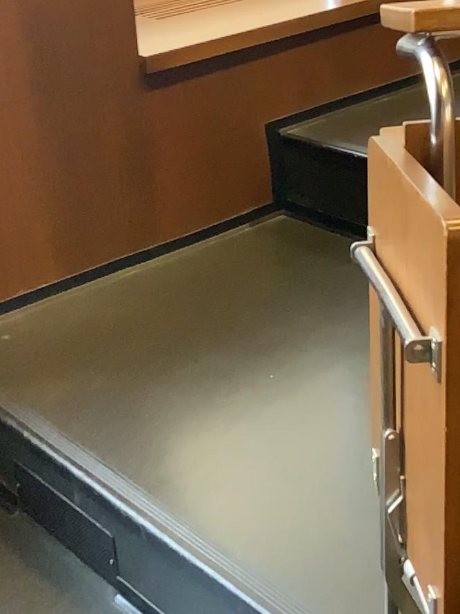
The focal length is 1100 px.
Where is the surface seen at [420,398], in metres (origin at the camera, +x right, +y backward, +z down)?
(0.17, -0.98, 0.08)

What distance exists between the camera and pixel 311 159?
2551 millimetres

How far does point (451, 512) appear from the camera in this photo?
1.01m

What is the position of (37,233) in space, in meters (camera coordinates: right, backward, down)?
(-0.40, -2.31, -0.16)

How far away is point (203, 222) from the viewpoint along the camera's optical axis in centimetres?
262

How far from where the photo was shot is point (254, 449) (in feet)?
5.97

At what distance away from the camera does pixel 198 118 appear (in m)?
2.50

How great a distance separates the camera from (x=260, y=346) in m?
2.15

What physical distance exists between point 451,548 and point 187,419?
927mm

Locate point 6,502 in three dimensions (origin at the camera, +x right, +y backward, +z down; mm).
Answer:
(-392, -1989, 339)

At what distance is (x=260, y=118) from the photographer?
8.64 ft

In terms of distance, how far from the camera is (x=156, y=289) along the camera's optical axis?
2.40 meters

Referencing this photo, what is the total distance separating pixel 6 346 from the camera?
7.19 feet
